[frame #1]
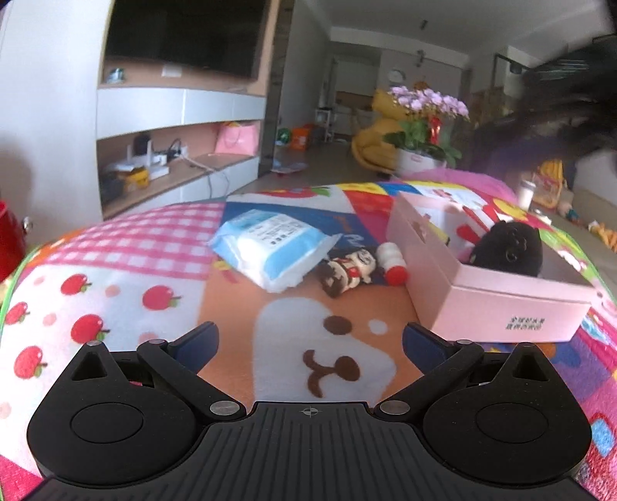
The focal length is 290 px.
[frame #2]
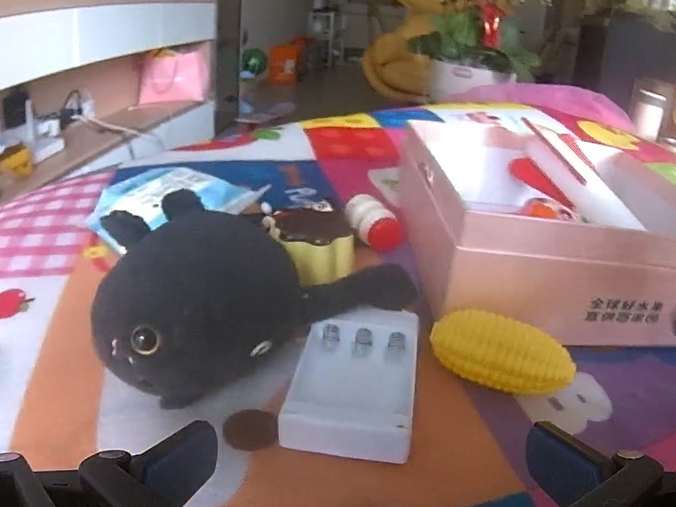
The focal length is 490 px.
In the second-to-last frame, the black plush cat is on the right.
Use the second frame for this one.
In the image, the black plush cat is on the left.
